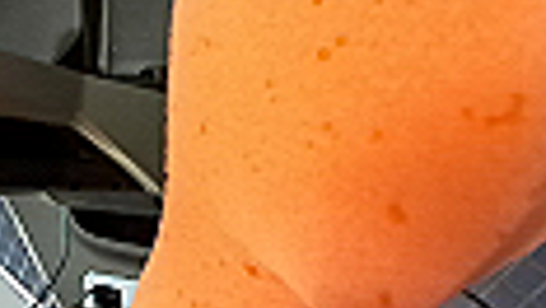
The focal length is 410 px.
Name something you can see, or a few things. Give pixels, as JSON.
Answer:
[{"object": "sponge", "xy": [385, 114]}]

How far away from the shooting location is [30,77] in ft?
0.705

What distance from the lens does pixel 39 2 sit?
0.458m

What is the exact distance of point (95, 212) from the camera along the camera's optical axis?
1.530 feet

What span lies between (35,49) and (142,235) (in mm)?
252

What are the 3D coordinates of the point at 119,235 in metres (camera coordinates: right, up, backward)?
(-0.166, -0.088, -0.443)

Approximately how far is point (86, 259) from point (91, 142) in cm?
28.2

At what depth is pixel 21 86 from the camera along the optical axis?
0.690 feet

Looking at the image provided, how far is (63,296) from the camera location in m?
0.515

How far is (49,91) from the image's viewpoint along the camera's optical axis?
0.226 meters

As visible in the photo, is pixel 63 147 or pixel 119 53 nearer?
pixel 63 147

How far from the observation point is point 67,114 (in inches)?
9.44

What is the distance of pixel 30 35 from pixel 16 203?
0.687ft

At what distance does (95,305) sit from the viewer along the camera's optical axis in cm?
48.9

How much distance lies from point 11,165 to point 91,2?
29.1 centimetres

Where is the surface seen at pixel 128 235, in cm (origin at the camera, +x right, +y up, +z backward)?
(-15.6, -8.8, -44.2)
